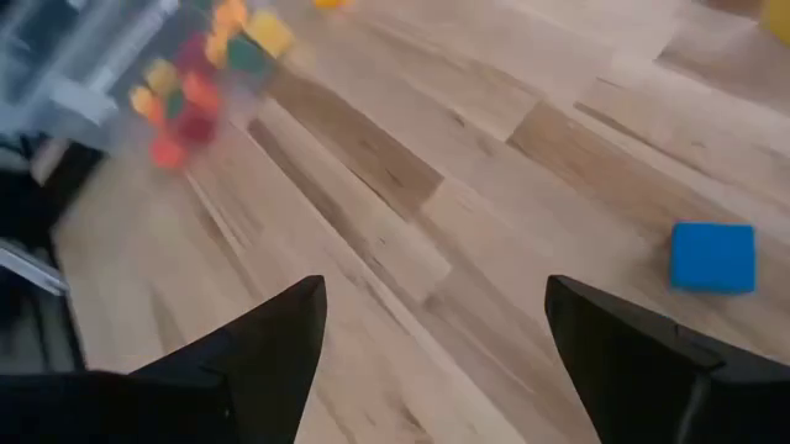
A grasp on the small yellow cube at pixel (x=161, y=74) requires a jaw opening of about 3.0 centimetres.
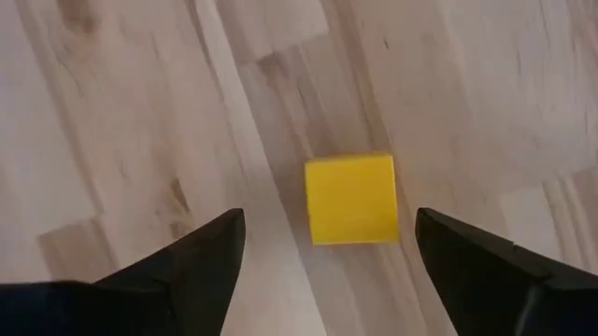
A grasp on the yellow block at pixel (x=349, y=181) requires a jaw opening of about 3.0 centimetres.
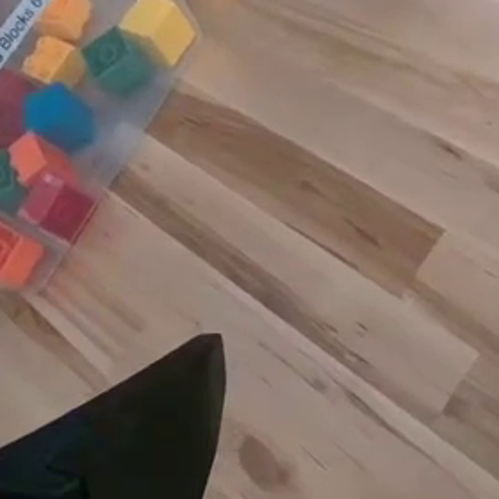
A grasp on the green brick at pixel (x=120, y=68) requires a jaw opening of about 3.3 centimetres.
